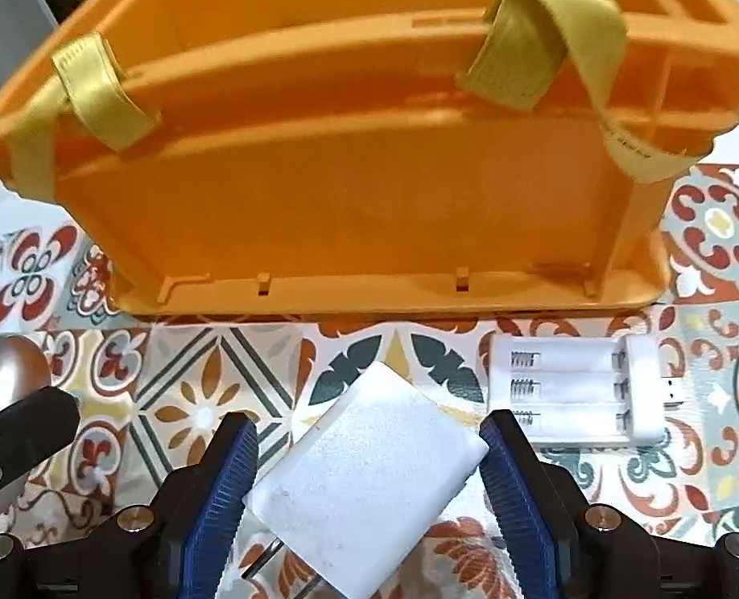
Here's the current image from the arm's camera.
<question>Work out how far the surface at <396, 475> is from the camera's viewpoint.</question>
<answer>I'd say 10.1 centimetres.</answer>
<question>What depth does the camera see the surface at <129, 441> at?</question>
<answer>I'd say 22.6 centimetres.</answer>
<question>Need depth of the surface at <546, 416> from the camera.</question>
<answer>The depth is 18.9 centimetres.</answer>
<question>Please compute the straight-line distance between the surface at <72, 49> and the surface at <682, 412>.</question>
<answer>~27.2 centimetres</answer>
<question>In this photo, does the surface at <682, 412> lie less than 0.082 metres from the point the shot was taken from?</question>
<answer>no</answer>
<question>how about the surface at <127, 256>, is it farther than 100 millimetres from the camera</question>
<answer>yes</answer>
